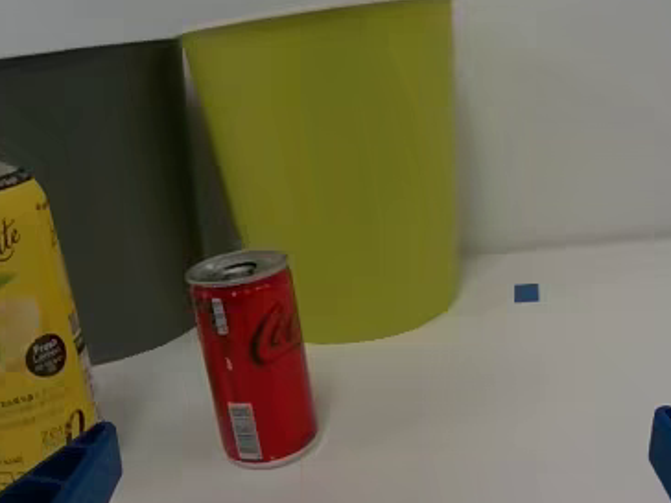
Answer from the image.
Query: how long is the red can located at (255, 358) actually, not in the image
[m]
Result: A ruler laid along the red can located at (255, 358) would read about 0.112 m.
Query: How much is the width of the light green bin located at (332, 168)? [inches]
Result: The breadth of the light green bin located at (332, 168) is about 6.7 in.
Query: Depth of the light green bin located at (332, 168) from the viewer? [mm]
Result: The depth of the light green bin located at (332, 168) is 476 mm.
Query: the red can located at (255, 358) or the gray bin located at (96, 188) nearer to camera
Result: Of the two, the red can located at (255, 358) and the gray bin located at (96, 188), the one nearest the camera is the red can.
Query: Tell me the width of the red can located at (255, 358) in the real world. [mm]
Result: The true width of the red can located at (255, 358) is 50 mm.
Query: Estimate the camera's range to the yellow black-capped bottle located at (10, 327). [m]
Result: Relative to the camera, the yellow black-capped bottle located at (10, 327) sits at a depth of 0.344 m.
